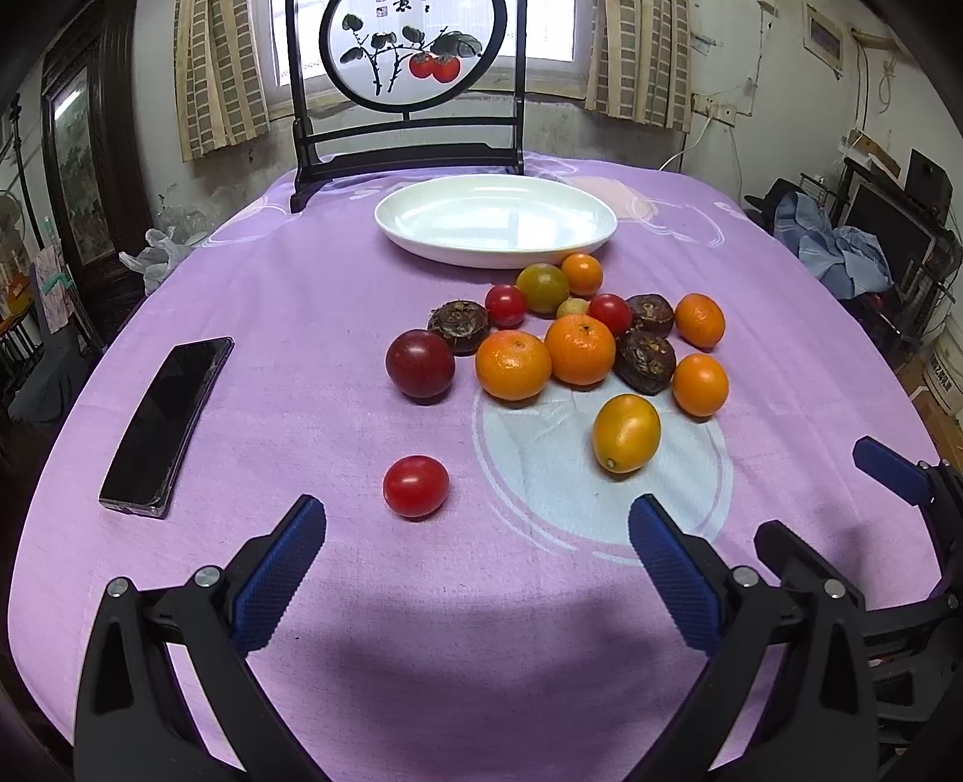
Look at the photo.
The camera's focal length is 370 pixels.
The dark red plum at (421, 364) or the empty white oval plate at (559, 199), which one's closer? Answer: dark red plum
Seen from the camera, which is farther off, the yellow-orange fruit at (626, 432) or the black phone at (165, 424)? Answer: black phone
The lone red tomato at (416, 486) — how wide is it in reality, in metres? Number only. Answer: 0.031
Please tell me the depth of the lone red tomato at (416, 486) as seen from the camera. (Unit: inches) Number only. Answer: 6.2
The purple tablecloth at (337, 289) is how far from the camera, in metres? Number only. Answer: 0.297
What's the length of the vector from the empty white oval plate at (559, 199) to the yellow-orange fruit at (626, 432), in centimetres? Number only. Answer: 36.1
